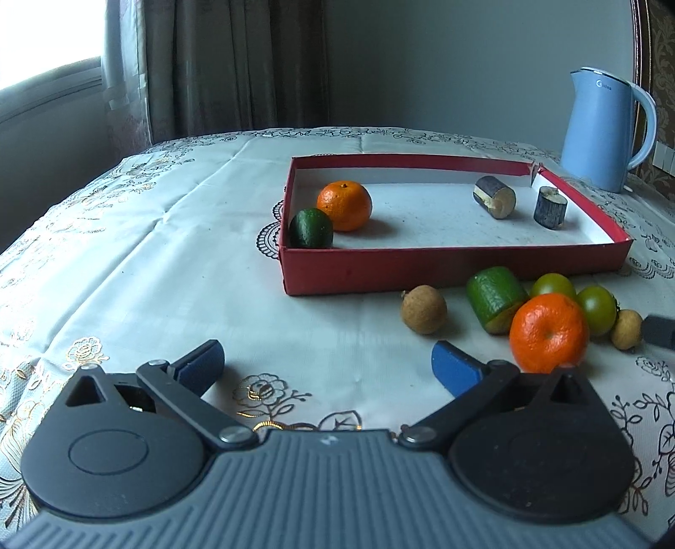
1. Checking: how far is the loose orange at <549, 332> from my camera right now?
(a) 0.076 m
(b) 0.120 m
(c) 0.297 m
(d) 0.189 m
(b)
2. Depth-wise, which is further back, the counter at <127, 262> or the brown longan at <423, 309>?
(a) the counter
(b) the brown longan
(a)
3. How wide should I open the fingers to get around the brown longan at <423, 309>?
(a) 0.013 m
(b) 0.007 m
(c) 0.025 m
(c)
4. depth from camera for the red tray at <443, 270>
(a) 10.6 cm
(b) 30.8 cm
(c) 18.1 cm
(c)
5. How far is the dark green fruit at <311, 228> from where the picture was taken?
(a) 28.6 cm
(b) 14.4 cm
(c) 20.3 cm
(c)
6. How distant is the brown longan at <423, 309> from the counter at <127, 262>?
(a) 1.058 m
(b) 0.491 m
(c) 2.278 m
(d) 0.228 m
(d)
